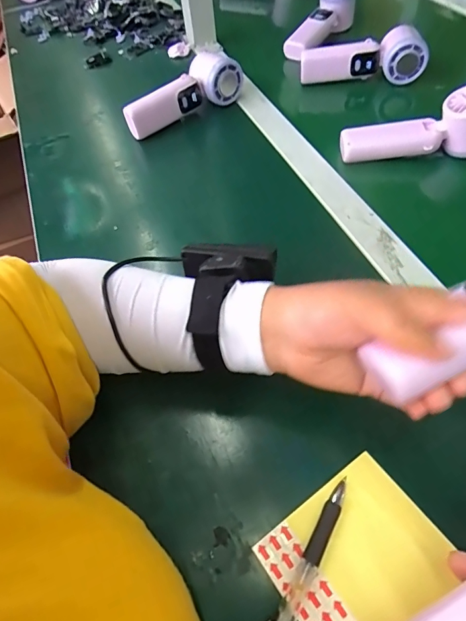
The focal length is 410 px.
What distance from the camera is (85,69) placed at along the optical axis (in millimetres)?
667

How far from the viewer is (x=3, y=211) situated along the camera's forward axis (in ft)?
3.596

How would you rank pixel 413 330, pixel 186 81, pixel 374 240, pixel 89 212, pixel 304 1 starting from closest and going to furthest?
pixel 413 330
pixel 374 240
pixel 89 212
pixel 186 81
pixel 304 1

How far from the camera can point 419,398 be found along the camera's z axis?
21.5 centimetres

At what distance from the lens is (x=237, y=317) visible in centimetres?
25.9

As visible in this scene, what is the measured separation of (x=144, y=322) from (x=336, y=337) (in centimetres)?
12.8

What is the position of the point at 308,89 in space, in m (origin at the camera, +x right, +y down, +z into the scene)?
(0.112, -0.328, 0.603)

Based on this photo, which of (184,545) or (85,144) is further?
(85,144)

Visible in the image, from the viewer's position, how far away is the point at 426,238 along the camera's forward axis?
55.5cm

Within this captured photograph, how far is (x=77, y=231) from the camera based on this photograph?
444 millimetres

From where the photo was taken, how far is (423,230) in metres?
0.549

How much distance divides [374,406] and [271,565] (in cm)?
16.2

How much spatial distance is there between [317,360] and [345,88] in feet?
1.695

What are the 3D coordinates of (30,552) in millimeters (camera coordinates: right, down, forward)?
(-84, 100, 169)

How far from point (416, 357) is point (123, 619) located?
0.181m

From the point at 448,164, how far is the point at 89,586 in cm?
52.5

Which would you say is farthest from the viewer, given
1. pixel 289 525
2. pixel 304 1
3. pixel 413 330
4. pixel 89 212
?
pixel 304 1

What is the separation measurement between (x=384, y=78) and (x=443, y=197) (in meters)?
0.195

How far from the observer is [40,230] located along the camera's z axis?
45.3 cm

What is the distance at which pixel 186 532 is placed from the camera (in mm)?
268

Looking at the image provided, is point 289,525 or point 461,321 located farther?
point 289,525

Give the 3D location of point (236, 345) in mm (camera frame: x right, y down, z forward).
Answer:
(2, 22, 261)

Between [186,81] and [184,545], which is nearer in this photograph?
[184,545]
